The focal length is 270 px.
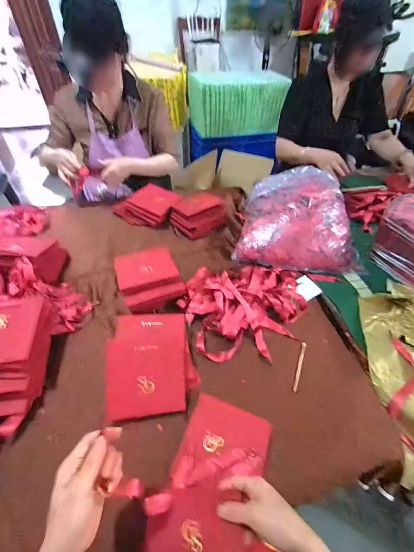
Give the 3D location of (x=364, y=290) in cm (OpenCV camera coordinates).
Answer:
(43.3, 3.9, 72.7)

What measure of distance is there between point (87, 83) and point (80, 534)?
3.987 feet

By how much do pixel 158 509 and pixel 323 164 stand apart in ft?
3.845

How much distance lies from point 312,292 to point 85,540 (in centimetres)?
65.3

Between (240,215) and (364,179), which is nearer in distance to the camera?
(240,215)

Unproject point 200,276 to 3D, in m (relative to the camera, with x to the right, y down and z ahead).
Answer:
(-0.018, 0.002, 0.732)

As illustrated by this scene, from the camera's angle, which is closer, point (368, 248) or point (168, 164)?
point (368, 248)

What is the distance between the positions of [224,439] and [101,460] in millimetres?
225

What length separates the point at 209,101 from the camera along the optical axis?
181.8 centimetres

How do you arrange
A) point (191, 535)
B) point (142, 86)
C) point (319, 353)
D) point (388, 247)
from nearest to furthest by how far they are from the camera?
point (191, 535) → point (319, 353) → point (388, 247) → point (142, 86)

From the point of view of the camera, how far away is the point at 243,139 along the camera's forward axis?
78.29 inches

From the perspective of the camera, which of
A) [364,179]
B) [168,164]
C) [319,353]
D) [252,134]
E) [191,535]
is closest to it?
[191,535]

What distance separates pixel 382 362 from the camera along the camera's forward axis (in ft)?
1.939

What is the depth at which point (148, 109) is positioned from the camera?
104.0 centimetres

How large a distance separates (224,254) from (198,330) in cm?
27.0

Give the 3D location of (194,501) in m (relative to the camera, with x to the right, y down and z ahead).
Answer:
(-0.018, 0.329, 0.388)

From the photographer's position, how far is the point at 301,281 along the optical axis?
76.0 cm

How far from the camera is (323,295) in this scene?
0.717 meters

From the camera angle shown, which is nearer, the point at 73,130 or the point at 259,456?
the point at 259,456

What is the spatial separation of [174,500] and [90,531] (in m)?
0.129

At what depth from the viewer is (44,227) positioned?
91.0cm

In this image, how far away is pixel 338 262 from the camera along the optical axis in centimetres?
75.0

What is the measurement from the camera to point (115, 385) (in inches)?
19.10
